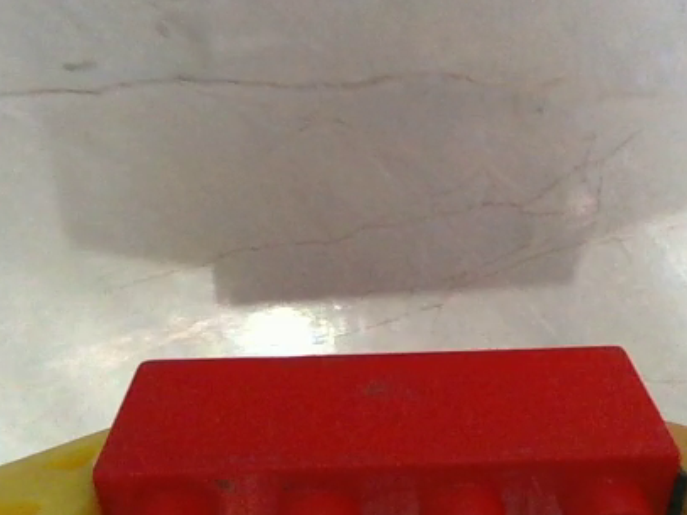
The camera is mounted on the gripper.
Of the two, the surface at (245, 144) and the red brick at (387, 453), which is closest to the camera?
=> The red brick at (387, 453) is closer to the camera.
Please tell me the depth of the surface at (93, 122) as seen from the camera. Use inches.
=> The depth is 4.2in.
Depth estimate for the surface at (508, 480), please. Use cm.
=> I'd estimate 7.0cm.
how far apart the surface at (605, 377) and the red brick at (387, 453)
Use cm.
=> I get 2.8cm.
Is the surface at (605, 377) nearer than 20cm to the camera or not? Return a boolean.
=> True
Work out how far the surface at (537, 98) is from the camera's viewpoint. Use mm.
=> About 104mm.
